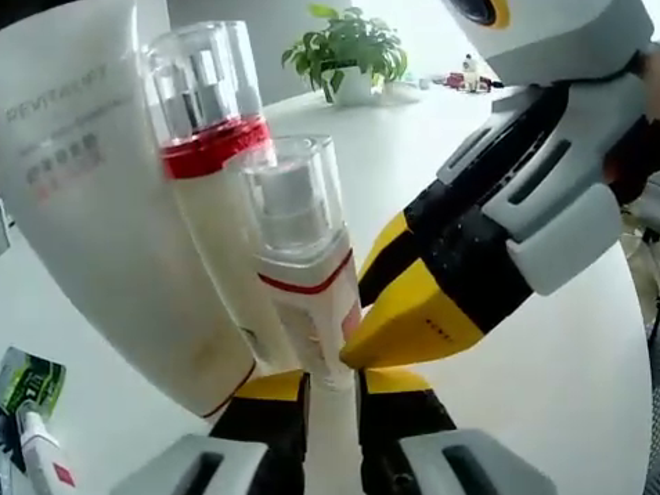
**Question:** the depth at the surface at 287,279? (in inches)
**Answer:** 3.6

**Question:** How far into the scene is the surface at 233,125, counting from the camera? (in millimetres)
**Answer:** 88

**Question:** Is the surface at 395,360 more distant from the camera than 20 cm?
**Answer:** No.

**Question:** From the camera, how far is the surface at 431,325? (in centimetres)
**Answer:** 7.5

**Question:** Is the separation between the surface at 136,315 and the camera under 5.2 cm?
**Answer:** No.

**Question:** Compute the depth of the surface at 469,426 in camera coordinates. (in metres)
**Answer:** 0.108

